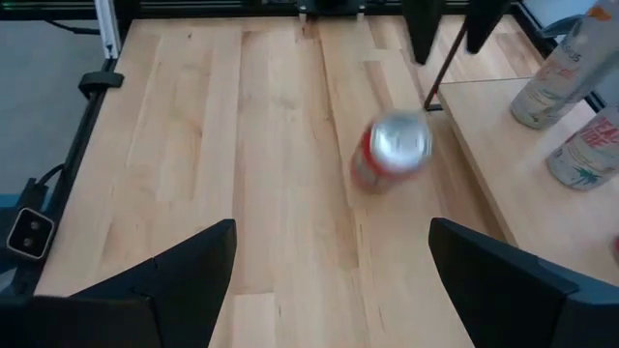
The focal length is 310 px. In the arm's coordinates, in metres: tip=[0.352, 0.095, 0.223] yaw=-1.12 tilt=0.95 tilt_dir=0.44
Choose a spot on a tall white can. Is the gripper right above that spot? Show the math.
Tall white can: pixel (583, 58)
Going straight down, the gripper lands at: (314, 329)
Error right in the image ≈ 0.269 m
Error up in the image ≈ 0.232 m
Image right, in the arm's axes = (cos(yaw), sin(yaw)) = (cos(-1.12), sin(-1.12)) = (0.436, -0.900)
Image up, in the arm's axes = (-sin(yaw), cos(yaw)) = (0.900, 0.436)
Move = error right · image right + error up · image up = 0.269 · (0.436, -0.900) + 0.232 · (0.900, 0.436) = (0.326, -0.141) m
Target = tip + move = (0.352, 0.095) + (0.326, -0.141) = (0.678, -0.046) m
Distance to move = √(0.326² + (-0.141)²) = 0.355 m
Lined up (within 0.02 m)? 0.355 ≥ 0.02, so no
